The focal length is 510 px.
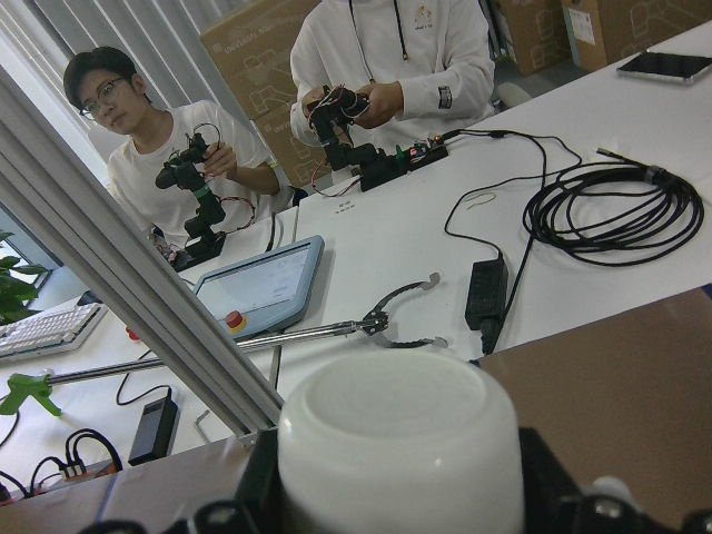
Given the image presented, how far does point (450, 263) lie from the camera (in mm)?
808

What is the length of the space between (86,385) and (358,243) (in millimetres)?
596

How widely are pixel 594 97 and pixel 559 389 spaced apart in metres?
0.708

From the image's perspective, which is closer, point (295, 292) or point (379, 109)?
point (295, 292)

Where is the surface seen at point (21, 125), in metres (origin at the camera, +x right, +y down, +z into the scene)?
(-0.245, -0.100, 0.369)

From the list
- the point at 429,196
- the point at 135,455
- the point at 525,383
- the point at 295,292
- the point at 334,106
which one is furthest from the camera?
the point at 334,106

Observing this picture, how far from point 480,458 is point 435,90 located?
1.296 metres

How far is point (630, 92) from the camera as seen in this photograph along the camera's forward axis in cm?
93.8

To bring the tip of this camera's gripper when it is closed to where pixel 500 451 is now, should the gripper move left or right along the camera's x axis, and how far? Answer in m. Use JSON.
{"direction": "right", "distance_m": 0.019}

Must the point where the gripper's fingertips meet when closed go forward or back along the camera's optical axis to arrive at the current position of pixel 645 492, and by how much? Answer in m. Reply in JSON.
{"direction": "forward", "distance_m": 0.235}

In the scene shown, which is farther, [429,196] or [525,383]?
[429,196]

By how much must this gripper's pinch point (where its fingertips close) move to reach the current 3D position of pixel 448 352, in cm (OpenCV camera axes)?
(10.3, 5.6, 51.7)

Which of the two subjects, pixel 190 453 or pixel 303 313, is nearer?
pixel 190 453

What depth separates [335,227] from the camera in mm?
1045

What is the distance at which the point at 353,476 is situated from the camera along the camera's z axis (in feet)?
0.341

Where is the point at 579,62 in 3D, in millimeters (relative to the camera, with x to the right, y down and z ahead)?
(1094, -1015, 2589)

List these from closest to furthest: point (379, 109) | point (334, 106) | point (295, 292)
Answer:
point (295, 292) → point (334, 106) → point (379, 109)

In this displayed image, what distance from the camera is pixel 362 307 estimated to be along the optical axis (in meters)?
0.819

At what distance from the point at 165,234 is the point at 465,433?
1634 mm

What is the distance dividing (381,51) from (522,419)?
114.6 centimetres

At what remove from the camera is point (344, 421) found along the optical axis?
115mm

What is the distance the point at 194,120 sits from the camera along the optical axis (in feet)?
4.739

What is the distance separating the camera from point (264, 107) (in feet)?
9.070

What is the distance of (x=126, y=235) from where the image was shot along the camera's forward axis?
42.9cm

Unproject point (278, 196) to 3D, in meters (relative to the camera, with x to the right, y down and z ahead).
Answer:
(-0.254, -0.206, 1.568)

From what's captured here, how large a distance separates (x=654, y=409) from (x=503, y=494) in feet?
1.310

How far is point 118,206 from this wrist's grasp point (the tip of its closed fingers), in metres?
0.362
